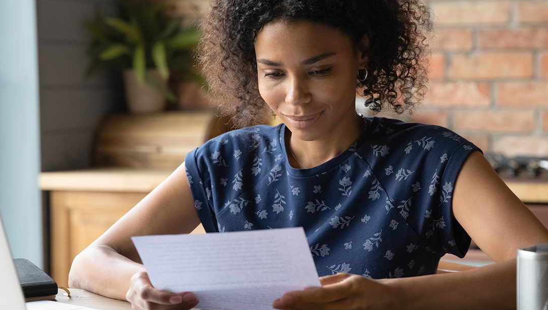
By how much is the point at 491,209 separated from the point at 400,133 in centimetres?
28

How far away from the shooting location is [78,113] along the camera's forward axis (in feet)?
9.84

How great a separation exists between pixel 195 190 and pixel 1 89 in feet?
5.14

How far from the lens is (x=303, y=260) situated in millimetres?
974

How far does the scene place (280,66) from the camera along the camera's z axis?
1.43m

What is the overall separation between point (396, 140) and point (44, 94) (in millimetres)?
1725

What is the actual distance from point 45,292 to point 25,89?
170 centimetres

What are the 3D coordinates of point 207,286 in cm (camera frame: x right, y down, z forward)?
(-9, 18, 105)

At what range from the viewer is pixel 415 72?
168 centimetres

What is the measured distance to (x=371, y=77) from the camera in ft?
5.36

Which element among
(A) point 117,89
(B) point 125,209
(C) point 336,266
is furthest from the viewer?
(A) point 117,89

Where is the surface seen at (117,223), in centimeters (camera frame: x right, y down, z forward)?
(-32, 14, 156)

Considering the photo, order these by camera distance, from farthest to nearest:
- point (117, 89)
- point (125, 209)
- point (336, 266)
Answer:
point (117, 89) → point (125, 209) → point (336, 266)

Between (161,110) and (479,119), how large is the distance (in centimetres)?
126

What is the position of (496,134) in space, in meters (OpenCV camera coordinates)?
(0.82, -0.08, 2.81)

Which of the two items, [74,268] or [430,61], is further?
[430,61]

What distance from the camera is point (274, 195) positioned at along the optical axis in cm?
156

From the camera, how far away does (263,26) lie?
4.81 feet

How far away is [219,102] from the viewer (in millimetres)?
1818

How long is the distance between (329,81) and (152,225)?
18.5 inches

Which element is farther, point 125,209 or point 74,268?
point 125,209

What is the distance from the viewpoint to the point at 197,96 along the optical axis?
10.4 ft

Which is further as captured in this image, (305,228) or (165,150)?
(165,150)
